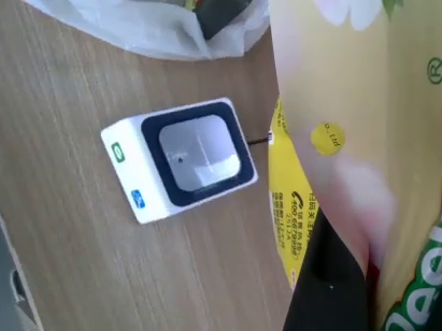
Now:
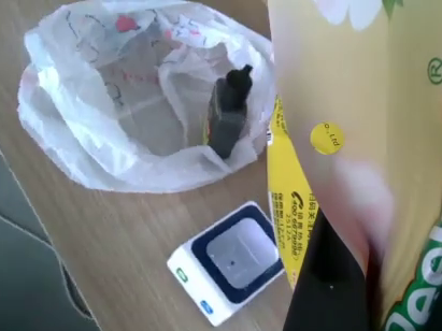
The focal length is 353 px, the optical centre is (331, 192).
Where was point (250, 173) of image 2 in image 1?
[227, 68]
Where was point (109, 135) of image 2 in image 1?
out of view
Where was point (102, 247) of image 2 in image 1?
[16, 82]
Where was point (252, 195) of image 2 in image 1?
[226, 93]
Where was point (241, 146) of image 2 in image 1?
[229, 34]
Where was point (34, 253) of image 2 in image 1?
out of view
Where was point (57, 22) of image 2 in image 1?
out of view
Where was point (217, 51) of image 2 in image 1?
out of view
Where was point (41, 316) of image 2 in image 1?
out of view
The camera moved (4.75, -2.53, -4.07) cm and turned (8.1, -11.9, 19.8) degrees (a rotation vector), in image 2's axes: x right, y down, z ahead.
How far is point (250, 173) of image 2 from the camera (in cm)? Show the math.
Match in image 1: (227, 68)
Lens distortion: small
With the camera's turn undone = (227, 68) rotated by (-8.1, 11.9, -19.8) degrees = (279, 152)
Shift in x = 279 - 250 = 29 px
Pixels from centre = 279 - 331 = -52 px
Depth = (focal length * move right - pixels from centre * move ahead) / shift = (353 * 4.75 - (-52) * (-4.07)) / 29 = (1676.75 - 211.64) / 29 = 1465.11 / 29 = 50.5 cm
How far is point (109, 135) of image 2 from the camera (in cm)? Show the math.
Match in image 1: out of view, so can't triangulate
Depth ~ 34.3 cm
